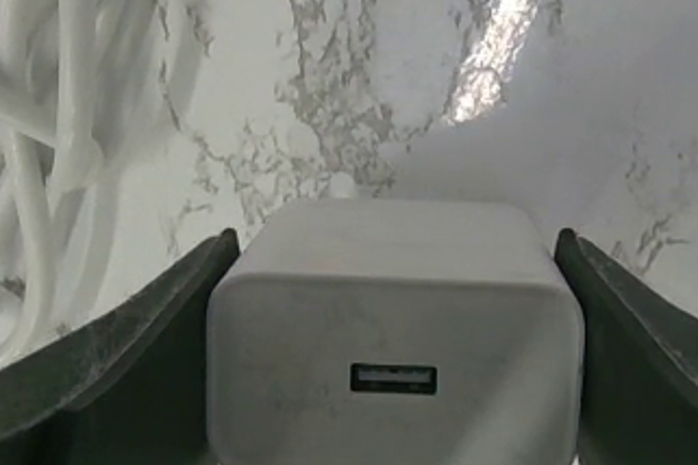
Operator: I want to know how far the white USB charger plug at x=394, y=344 is from the camera. A rough figure will do. Reply in plain English.
Robot: Close to 12 cm.
